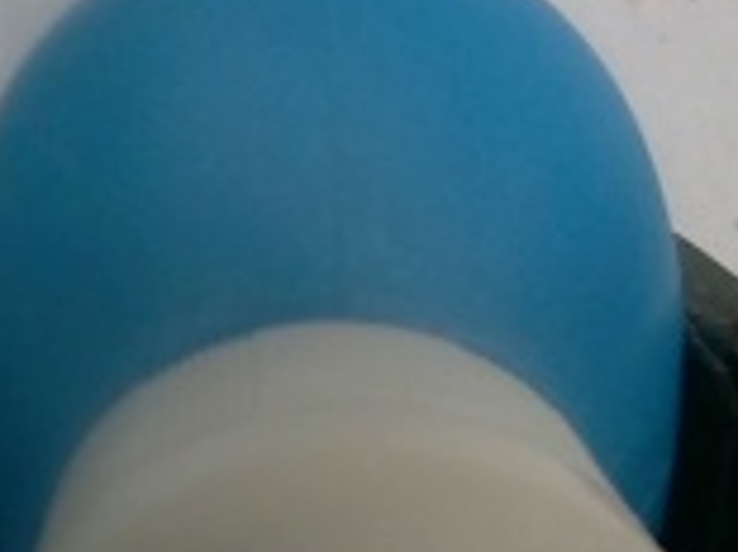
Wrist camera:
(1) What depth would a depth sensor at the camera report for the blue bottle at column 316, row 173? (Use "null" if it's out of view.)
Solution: 76 mm.
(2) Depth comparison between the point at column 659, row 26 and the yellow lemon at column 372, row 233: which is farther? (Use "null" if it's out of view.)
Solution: null
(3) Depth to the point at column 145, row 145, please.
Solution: Maybe 76 mm.
